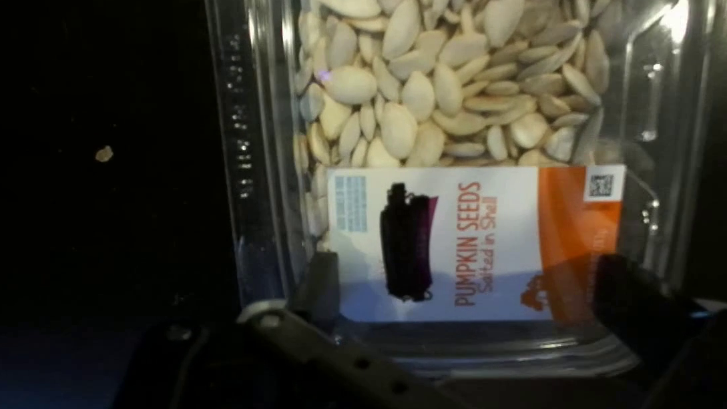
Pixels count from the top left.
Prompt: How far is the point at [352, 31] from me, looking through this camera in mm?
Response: approximately 173 millimeters

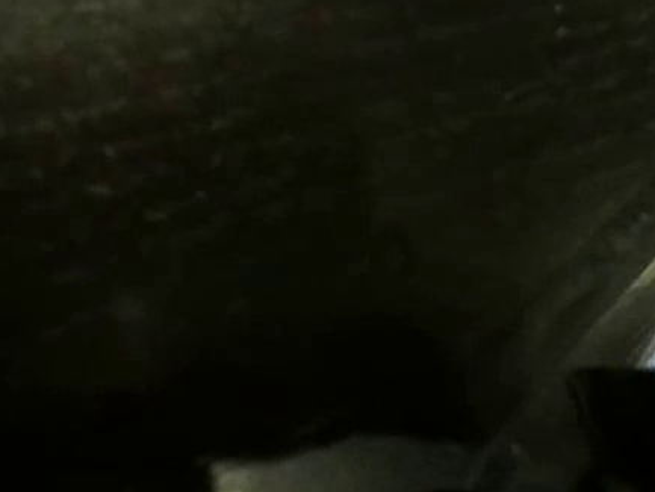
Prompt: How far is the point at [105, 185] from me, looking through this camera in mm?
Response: approximately 133 millimeters

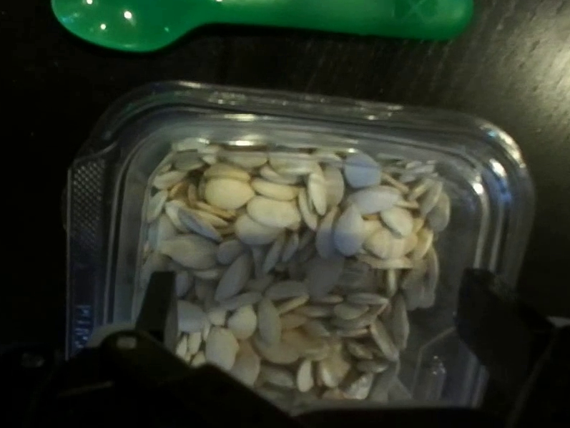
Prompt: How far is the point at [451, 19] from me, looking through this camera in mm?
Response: approximately 211 millimeters

